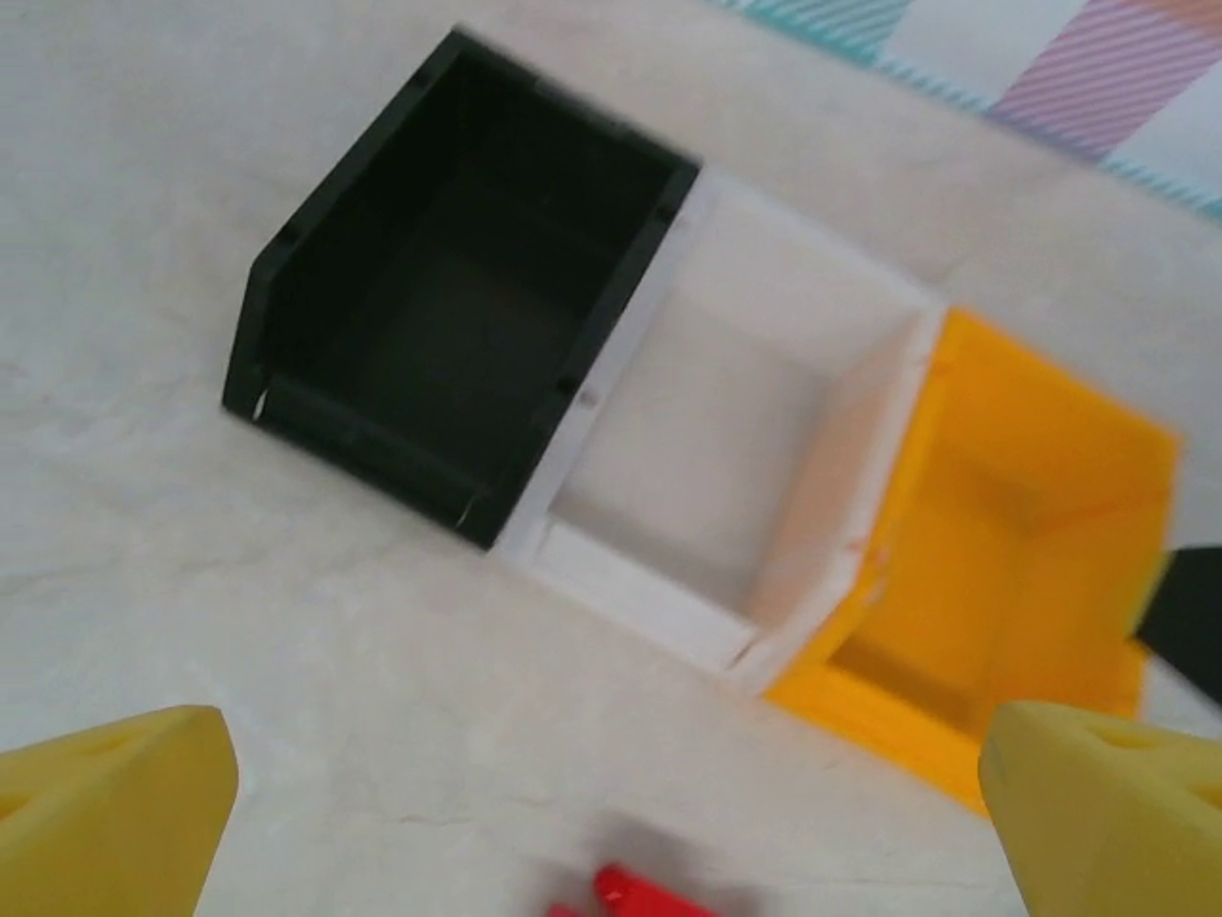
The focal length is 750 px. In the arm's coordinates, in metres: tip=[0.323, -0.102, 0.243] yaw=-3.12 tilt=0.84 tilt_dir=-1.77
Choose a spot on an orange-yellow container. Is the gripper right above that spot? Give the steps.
Orange-yellow container: at (1012, 558)
Spot straight below the gripper: (468, 743)
Error right in the image ≈ 0.268 m
Error up in the image ≈ 0.086 m
Image right, in the arm's axes = (cos(yaw), sin(yaw)) = (cos(-3.12), sin(-3.12)) = (-1.000, -0.022)
Image up, in the arm's axes = (-sin(yaw), cos(yaw)) = (0.022, -1.000)
Move = error right * image right + error up * image up = 0.268 * (-1.000, -0.022) + 0.086 * (0.022, -1.000) = (-0.266, -0.092) m
New position = tip + move = (0.323, -0.102) + (-0.266, -0.092) = (0.057, -0.194) m
Length of the move = sqrt((-0.266)^2 + (-0.092)^2) = 0.281 m
Lined up (within 0.02 m)? 0.281 >= 0.02, so no
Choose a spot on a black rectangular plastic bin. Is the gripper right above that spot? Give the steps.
Black rectangular plastic bin: at (434, 304)
Spot straight below the gripper: (468, 743)
Error right in the image ≈ -0.027 m
Error up in the image ≈ 0.195 m
Image right, in the arm's axes = (cos(yaw), sin(yaw)) = (cos(-3.12), sin(-3.12)) = (-1.000, -0.022)
Image up, in the arm's axes = (-sin(yaw), cos(yaw)) = (0.022, -1.000)
Move = error right * image right + error up * image up = -0.027 * (-1.000, -0.022) + 0.195 * (0.022, -1.000) = (0.031, -0.194) m
New position = tip + move = (0.323, -0.102) + (0.031, -0.194) = (0.354, -0.296) m
Length of the move = sqrt(0.031^2 + (-0.194)^2) = 0.196 m
Lined up (within 0.02 m)? 0.196 >= 0.02, so no
